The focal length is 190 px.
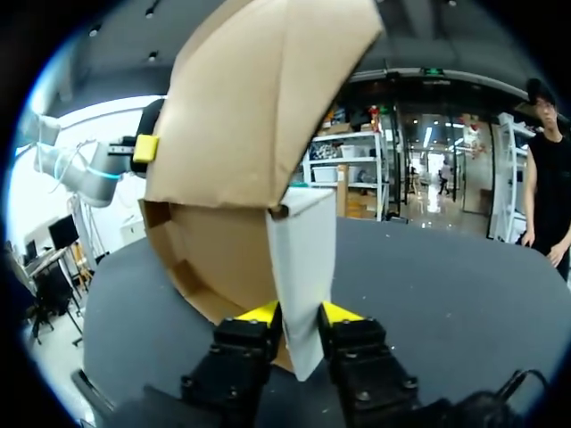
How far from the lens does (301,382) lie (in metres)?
0.111

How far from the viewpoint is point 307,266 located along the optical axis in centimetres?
8.4

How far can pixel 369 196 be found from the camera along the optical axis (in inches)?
98.11

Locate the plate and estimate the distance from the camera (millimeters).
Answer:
(302,267), 81 millimeters

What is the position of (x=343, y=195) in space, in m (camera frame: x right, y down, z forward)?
(0.614, -0.452, 2.451)

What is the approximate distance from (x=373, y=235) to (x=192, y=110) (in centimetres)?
41.1

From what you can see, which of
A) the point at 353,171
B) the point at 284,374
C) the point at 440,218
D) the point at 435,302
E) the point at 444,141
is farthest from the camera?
the point at 444,141

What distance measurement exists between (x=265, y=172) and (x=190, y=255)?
19.4cm

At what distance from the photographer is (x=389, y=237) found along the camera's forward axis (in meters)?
0.387

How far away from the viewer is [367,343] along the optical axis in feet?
0.214

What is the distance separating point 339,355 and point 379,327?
0.023 m

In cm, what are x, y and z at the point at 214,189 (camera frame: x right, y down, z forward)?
(-3.8, -1.8, 7.8)

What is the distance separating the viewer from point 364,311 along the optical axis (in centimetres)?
18.5

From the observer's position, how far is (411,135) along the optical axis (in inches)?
150.22

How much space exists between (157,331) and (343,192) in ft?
8.211

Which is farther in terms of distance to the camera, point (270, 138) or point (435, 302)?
point (435, 302)

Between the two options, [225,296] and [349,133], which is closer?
[225,296]

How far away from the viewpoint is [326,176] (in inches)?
108.06
